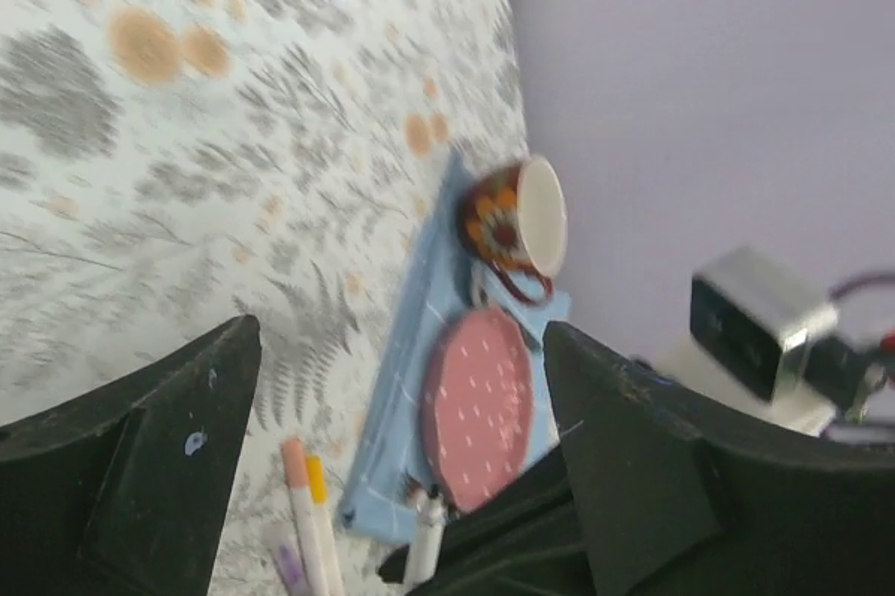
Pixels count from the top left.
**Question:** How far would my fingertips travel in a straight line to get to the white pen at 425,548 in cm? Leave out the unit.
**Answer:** 9.4

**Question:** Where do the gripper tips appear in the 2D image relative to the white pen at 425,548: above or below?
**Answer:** above

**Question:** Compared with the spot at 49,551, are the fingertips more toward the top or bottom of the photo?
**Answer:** top

